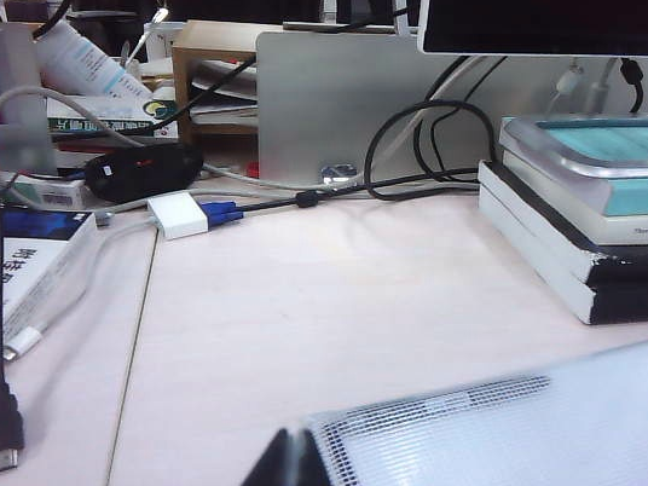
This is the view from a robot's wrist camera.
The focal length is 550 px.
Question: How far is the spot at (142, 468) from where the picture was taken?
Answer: 0.286 meters.

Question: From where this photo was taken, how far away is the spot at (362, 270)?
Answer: 0.460 meters.

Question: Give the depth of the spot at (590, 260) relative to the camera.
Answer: 0.396 meters.

